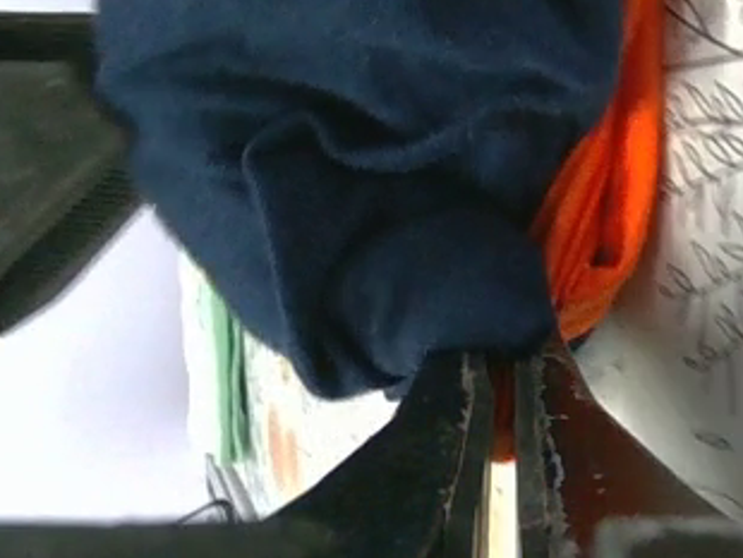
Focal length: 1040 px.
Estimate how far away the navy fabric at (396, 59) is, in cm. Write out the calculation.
Actual size ≈ 6.5 cm
Edges: (102, 49), (614, 67)
Size in the image = √((614 - 102)² + (67 - 49)²) = 512 px
Depth = focal length · actual size / size in the image = 1040 · 6.5 / 512 = 13.2 cm
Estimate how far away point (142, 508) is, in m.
0.714
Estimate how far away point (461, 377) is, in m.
0.118
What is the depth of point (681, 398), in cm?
13.6
